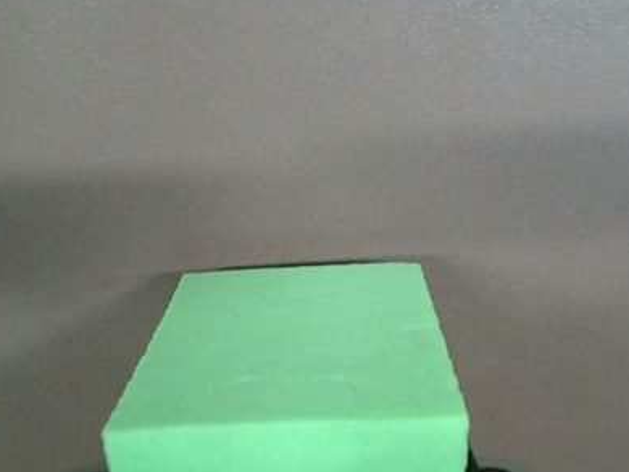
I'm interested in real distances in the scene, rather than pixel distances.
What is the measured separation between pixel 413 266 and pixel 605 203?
0.195 feet

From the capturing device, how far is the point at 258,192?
0.551 feet

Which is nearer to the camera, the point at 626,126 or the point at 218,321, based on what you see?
the point at 218,321

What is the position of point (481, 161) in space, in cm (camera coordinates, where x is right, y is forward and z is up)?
(4.6, 16.7, 2.0)

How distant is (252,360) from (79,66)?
0.089 meters

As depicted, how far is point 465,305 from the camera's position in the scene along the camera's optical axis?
17.8 centimetres

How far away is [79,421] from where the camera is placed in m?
0.184

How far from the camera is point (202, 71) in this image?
6.25 inches

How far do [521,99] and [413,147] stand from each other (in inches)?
1.26

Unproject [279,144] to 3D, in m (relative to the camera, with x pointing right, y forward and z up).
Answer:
(-0.009, 0.165, 0.024)

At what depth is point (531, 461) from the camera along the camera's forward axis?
19.1 cm

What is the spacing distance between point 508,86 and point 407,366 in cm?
8.5

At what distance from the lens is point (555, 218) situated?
0.564 feet

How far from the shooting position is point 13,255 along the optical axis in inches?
6.72

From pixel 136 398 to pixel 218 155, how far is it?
72mm

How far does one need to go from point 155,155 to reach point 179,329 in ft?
0.167

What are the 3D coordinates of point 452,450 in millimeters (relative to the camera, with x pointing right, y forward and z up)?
(23, 107, -36)

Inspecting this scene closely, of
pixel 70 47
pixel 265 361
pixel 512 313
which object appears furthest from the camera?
pixel 512 313

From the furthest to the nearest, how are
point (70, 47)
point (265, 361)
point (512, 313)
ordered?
point (512, 313) → point (70, 47) → point (265, 361)

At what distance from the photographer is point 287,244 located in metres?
0.172

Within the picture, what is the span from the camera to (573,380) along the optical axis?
0.185m

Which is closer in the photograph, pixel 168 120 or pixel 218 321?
pixel 218 321

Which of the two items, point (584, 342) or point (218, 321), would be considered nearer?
point (218, 321)
